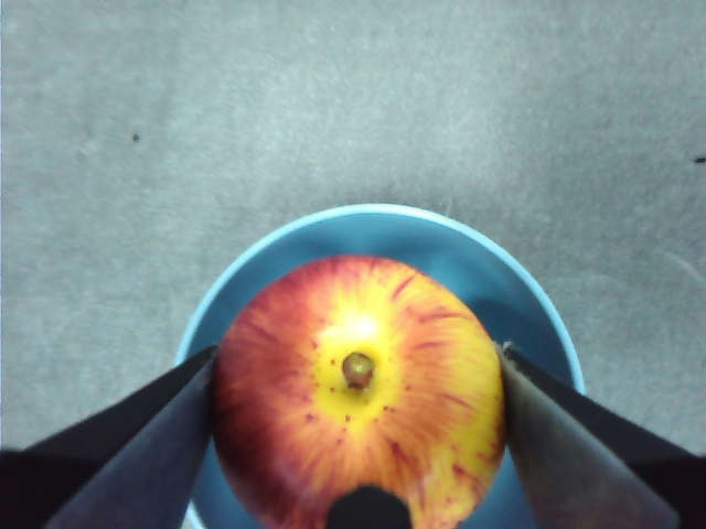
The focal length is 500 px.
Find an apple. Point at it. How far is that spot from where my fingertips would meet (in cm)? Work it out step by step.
Where the fingertips would meet: pixel (361, 358), depth ≈ 13.4 cm
Apple: pixel (359, 377), depth ≈ 10.2 cm
Forward = object depth − fingertip depth = 10.2 − 13.4 = -3.2 cm
Right of the fingertips ≈ 0.0 cm
Down from the fingertips ≈ -0.2 cm
Total distance = √(forward² + right² + down²) = √((-3.2)² + 0.0² + (-0.2)²) = 3.2 cm
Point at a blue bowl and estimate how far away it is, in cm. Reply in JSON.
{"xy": [513, 308], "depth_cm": 16.5}
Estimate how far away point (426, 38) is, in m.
0.235
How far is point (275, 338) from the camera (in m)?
0.108
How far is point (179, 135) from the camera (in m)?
0.237
